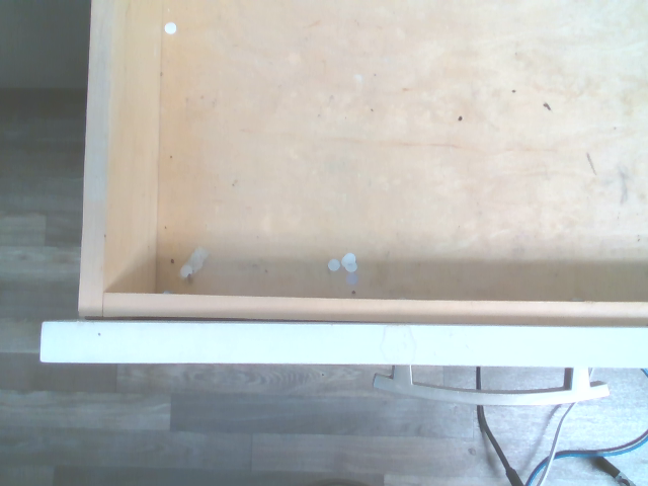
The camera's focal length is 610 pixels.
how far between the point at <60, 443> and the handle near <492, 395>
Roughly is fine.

995mm

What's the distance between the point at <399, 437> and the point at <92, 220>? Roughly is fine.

897mm

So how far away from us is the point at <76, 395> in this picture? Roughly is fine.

1121mm

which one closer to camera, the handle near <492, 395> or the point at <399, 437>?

the handle near <492, 395>

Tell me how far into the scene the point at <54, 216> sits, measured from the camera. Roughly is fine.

1131mm

